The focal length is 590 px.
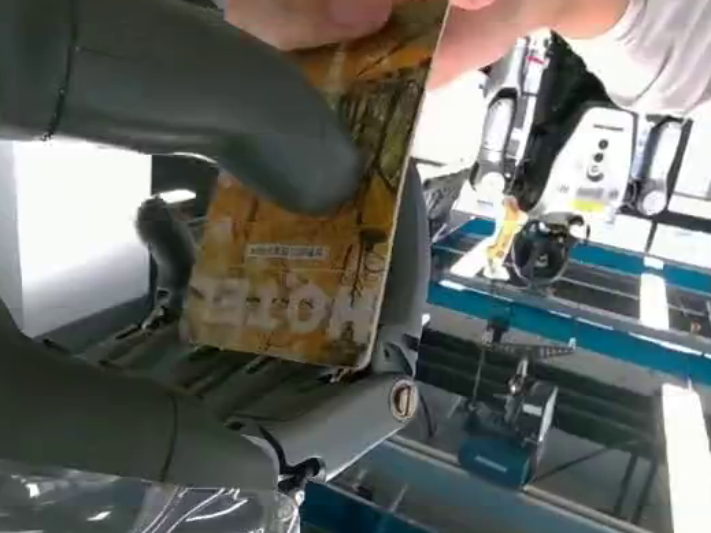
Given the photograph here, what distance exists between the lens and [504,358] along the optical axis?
90.74 inches

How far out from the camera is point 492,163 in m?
1.911

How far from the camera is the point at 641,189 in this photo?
205.2cm

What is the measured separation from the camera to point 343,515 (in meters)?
2.396

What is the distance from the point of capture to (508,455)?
83.74 inches

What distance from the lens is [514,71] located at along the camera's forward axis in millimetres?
1836

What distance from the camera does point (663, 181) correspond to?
79.57 inches

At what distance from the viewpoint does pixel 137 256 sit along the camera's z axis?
12.099ft
